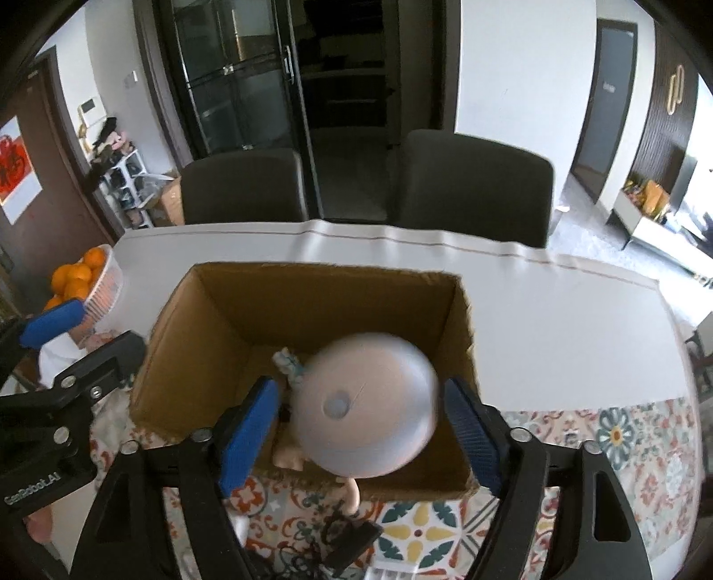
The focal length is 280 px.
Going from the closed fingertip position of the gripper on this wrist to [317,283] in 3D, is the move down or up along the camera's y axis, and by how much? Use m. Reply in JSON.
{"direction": "up", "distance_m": 0.054}

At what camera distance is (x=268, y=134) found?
122.9 cm

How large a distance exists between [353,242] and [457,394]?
387 mm

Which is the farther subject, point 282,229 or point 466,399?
point 282,229

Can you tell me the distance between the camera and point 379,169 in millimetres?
2067

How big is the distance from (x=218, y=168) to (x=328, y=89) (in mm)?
2738

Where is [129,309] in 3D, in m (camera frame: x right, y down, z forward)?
(-0.459, 0.005, 0.403)

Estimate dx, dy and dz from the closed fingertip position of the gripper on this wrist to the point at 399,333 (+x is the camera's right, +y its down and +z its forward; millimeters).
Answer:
(35, -13, 119)

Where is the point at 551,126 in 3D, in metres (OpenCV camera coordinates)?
(0.843, -0.798, 0.796)

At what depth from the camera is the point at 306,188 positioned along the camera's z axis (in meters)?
1.557

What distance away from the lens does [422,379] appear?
0.098 meters

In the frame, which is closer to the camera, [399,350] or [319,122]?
[399,350]

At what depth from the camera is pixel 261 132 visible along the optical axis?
47.96 inches

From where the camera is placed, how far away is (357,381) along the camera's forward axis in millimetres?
93

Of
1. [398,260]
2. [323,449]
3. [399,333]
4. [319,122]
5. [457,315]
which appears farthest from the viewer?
[319,122]

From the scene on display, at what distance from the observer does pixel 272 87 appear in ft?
3.230

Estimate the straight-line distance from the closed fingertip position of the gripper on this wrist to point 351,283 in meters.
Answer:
0.092

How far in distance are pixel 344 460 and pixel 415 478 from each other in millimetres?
193

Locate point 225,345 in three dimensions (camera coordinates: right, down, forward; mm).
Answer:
(-152, 42, 280)

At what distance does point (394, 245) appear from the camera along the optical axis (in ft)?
1.446

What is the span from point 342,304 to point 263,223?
0.372 m

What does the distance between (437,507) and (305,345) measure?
0.746 ft

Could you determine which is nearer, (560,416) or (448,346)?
(448,346)

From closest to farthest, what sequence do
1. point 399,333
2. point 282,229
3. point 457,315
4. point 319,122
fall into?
point 457,315, point 399,333, point 282,229, point 319,122

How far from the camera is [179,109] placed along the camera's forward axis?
1.025m

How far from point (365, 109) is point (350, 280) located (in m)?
3.099

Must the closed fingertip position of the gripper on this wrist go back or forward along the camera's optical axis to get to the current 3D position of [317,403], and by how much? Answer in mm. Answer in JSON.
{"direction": "back", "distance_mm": 37}
